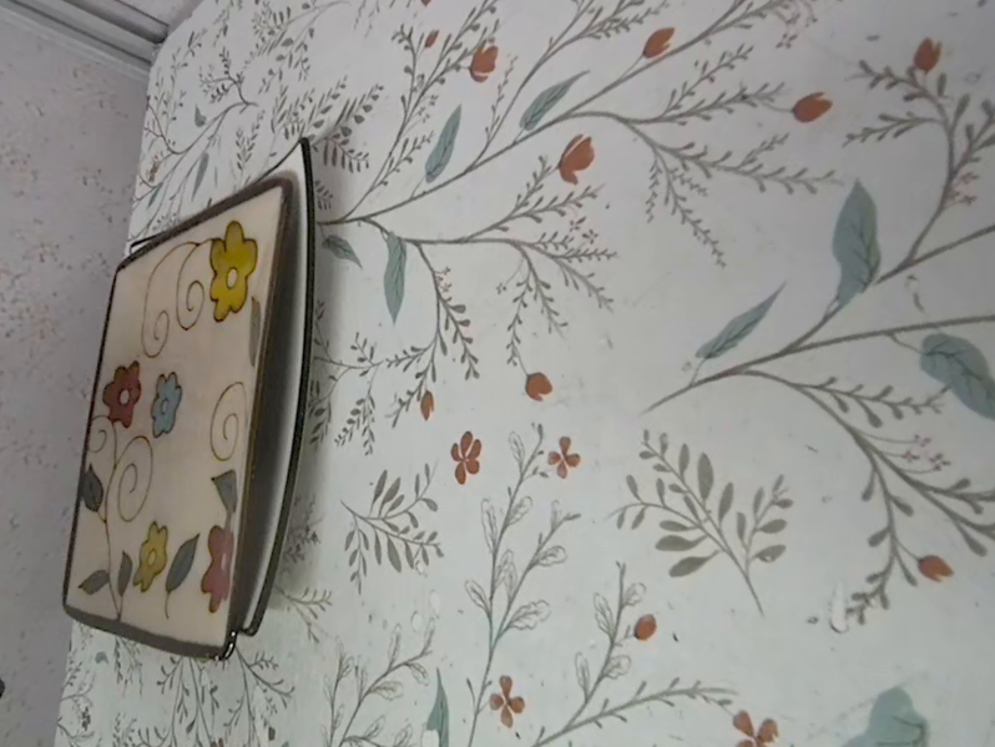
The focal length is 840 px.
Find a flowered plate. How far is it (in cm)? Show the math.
Position in the image: (203, 352)
Edges: (162, 647), (225, 200)
Apparent size = √((225 − 162)² + (647 − 200)²) = 451 px
Physical size ≈ 21.7 cm
Distance = focal length × physical size / apparent size = 840 × 21.7 / 451 = 40.4 cm
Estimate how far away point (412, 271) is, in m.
0.350
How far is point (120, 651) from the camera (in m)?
0.516
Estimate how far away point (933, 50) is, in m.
0.202
